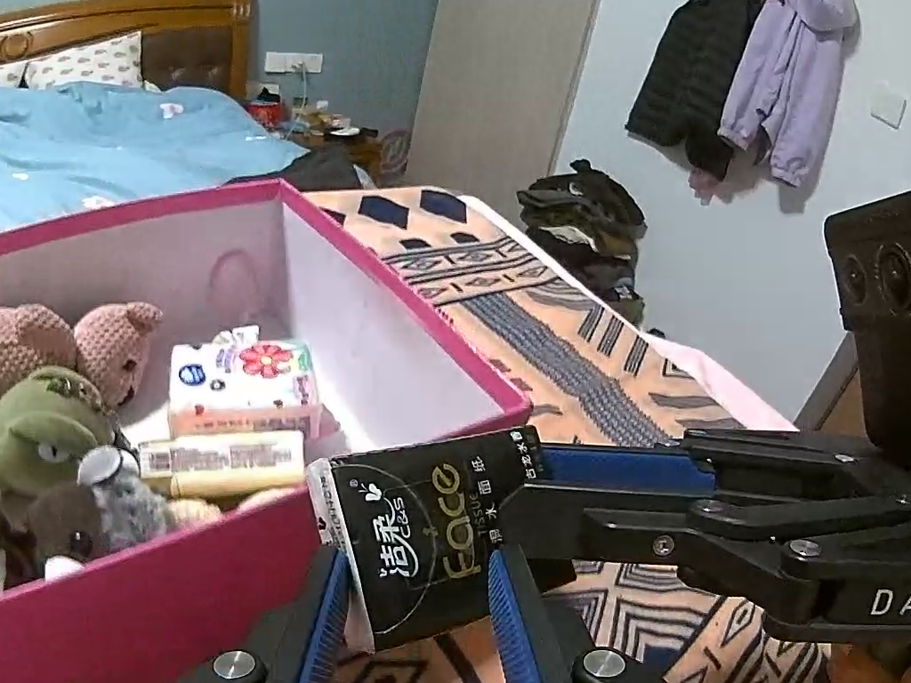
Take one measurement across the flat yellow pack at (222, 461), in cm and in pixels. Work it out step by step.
Actual size ≈ 2.7 cm
Edges: (221, 434), (225, 499)
Apparent size = √((225 - 221)² + (499 - 434)²) = 65 px
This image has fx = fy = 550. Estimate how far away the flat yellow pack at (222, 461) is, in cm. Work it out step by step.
Distance from the camera = focal length × actual size / apparent size = 550 × 2.7 / 65 = 22.8 cm
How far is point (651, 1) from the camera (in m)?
1.207
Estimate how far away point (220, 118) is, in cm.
124.7
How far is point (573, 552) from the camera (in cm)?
11.7
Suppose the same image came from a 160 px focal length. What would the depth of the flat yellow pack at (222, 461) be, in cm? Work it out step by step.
Distance from the camera = focal length × actual size / apparent size = 160 × 2.7 / 65 = 6.6 cm
